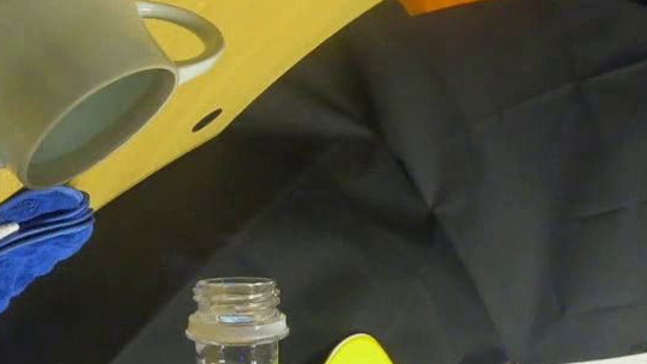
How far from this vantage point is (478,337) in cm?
101.6

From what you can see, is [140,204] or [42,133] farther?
[140,204]

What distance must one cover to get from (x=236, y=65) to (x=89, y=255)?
13.64 inches

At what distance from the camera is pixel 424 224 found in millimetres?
883

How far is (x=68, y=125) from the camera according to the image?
0.11 m

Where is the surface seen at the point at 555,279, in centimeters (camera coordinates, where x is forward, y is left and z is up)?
(120.9, -87.7, -32.0)

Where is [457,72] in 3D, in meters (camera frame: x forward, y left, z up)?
(1.007, -0.380, 0.366)

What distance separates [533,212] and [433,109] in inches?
21.09

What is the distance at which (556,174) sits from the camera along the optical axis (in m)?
1.21

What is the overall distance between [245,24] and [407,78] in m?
0.64

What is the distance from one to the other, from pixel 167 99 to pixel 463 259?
974 millimetres

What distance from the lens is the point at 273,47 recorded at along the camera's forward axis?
0.53m

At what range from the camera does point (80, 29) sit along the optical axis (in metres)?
0.09

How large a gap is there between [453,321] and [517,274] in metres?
0.36

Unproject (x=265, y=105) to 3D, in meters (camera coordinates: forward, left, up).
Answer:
(0.724, 0.102, 0.168)

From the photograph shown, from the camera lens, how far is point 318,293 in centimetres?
67.8

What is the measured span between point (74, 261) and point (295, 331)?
382 millimetres

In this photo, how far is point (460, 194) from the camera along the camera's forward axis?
968 mm

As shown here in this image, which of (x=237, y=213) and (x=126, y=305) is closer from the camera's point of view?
(x=126, y=305)

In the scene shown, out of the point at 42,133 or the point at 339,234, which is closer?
the point at 42,133

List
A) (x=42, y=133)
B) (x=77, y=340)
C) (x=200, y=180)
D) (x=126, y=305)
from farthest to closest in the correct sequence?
(x=200, y=180) > (x=126, y=305) > (x=77, y=340) > (x=42, y=133)

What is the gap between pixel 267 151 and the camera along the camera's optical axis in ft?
2.32

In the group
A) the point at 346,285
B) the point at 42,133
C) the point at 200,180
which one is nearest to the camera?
the point at 42,133
